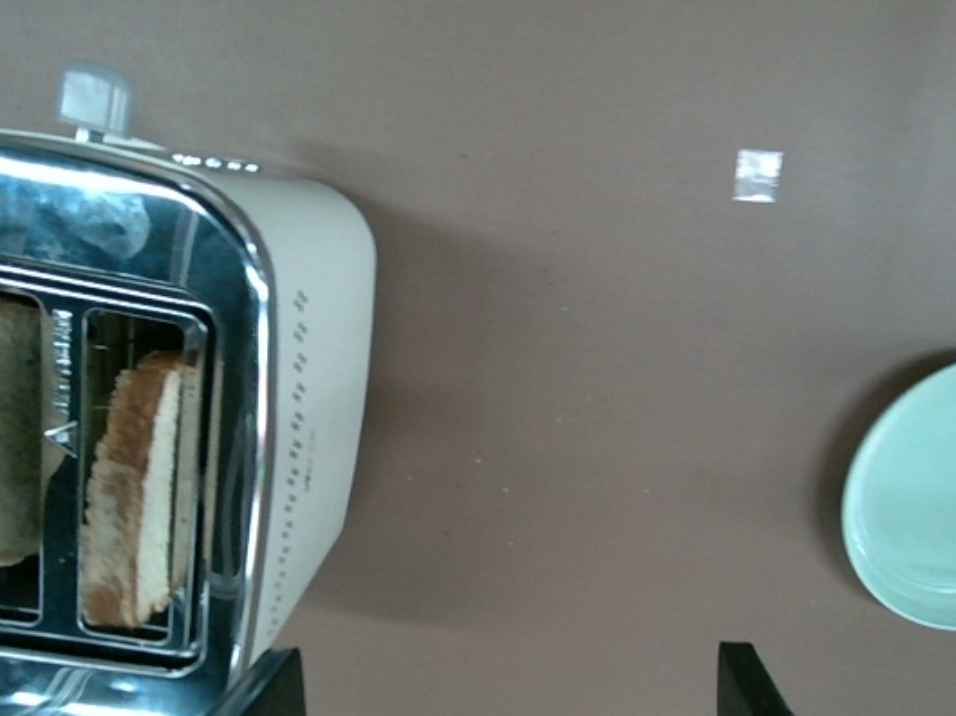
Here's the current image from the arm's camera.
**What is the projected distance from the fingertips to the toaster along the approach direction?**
roughly 9.6 centimetres

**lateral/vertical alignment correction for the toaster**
left 12.9 centimetres; up 8.8 centimetres

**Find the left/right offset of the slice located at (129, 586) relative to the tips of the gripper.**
left 14.2 centimetres

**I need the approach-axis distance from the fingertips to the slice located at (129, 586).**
roughly 8.1 centimetres

